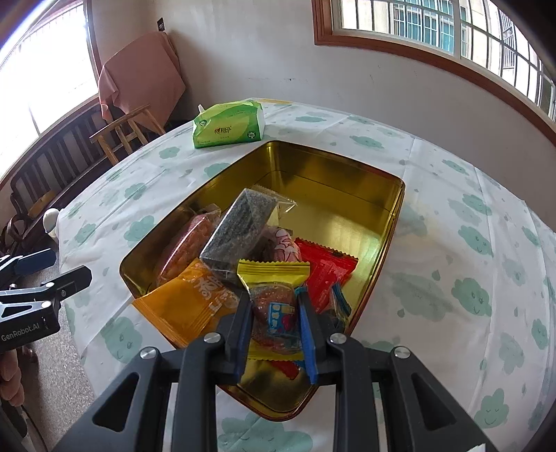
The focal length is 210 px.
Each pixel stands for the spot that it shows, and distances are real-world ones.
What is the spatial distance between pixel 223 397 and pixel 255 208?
14.1cm

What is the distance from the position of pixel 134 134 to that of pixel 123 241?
1046 millimetres

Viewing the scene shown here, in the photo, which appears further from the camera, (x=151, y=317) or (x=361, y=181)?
(x=361, y=181)

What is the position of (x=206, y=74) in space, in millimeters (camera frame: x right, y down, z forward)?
(-610, -1496, 1430)

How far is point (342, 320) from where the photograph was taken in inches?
5.13

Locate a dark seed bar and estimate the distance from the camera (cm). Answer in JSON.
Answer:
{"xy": [240, 233], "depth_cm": 13.3}

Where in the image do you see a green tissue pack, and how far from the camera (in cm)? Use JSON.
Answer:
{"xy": [228, 125], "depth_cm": 33.9}

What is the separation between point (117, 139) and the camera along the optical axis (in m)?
1.702

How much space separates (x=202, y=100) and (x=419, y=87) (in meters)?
1.860

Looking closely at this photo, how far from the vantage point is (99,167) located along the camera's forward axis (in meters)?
1.494

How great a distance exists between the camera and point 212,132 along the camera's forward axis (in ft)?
1.137

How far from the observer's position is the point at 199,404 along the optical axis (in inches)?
1.75

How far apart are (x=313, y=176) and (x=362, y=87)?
1025 mm

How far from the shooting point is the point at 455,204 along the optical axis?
230 millimetres

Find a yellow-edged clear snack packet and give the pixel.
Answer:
(275, 278)

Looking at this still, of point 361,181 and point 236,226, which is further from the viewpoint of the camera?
point 361,181

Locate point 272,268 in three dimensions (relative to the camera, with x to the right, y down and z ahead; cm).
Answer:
(-0.1, 1.6, 12.1)

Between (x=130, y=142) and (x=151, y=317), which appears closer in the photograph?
(x=151, y=317)

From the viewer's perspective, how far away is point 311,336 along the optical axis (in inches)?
3.07

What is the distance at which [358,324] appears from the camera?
154 mm
